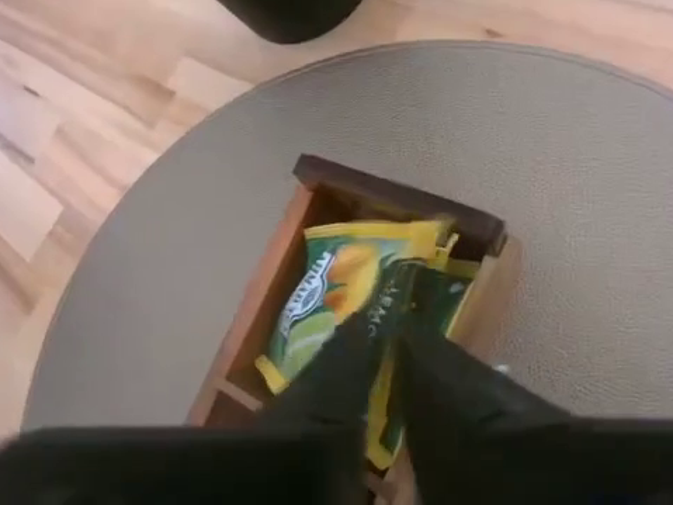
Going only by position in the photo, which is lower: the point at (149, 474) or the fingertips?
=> the point at (149, 474)
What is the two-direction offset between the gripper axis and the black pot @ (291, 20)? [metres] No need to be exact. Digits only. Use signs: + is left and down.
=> [0.04, -0.09]
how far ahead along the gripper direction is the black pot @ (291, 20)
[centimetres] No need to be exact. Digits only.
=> 16
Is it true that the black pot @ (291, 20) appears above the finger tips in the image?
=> yes
